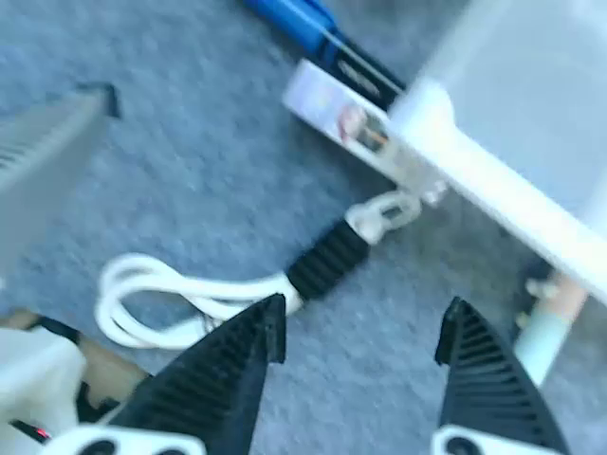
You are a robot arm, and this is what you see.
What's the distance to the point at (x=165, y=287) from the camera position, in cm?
17.5 centimetres

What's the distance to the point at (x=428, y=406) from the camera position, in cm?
17.1 centimetres

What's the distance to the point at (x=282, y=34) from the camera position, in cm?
15.5 centimetres

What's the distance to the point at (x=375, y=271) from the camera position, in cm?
16.5 centimetres

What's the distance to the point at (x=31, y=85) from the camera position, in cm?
17.3 centimetres

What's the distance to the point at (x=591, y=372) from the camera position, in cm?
15.6 centimetres

